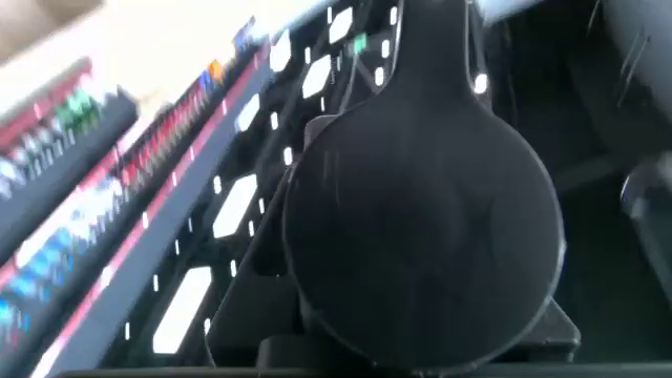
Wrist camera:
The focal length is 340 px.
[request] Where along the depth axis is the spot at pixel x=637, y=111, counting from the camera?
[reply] About 2.92 meters.
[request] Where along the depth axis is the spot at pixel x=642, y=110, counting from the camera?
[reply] About 2.91 meters.
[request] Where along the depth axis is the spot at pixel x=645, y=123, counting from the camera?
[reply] About 2.90 meters.
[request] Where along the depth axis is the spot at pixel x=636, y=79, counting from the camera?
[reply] About 2.99 meters.
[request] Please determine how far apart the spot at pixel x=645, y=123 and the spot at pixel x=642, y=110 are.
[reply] Roughly 0.11 meters.
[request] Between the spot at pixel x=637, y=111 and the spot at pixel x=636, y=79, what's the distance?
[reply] 0.32 meters or so.
